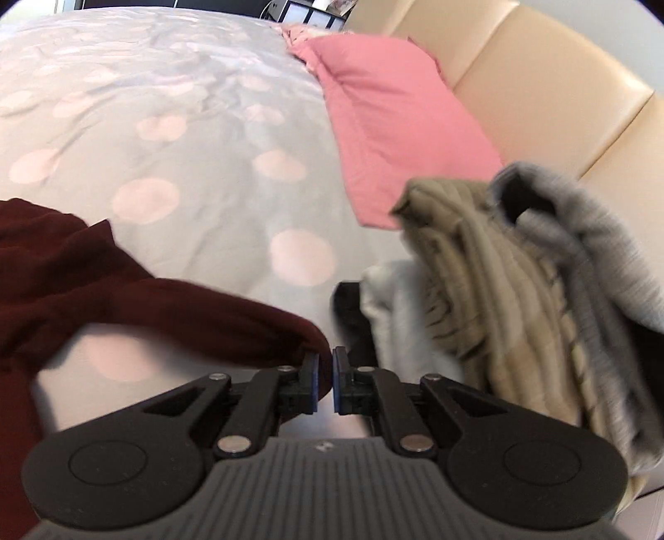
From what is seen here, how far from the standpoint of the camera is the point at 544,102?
1.665ft

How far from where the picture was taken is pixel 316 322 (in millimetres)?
274

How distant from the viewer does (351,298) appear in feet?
0.847

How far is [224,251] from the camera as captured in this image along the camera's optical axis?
27.5cm

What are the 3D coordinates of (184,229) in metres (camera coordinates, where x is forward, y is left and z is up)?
(0.268, 0.136, 0.046)

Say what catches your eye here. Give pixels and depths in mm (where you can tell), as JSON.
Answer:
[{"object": "pillow", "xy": [394, 116], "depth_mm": 512}, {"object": "headboard", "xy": [540, 83], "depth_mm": 505}, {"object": "piled clothes", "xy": [498, 283]}, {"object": "bed cover", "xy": [187, 125], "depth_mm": 361}]

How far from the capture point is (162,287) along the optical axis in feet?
0.586

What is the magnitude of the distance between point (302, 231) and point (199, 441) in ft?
0.939

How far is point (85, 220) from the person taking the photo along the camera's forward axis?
222mm

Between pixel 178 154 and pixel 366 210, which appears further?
pixel 366 210

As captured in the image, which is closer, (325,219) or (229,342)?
(229,342)

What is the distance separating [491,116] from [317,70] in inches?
18.37

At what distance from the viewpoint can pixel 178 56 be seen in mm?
494

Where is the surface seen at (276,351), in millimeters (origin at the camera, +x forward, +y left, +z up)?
(170, 29, -41)

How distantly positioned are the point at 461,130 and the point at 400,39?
1.513 feet

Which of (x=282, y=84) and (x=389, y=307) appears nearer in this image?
(x=389, y=307)

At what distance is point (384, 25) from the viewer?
3.152 ft

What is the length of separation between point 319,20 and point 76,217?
1.653m
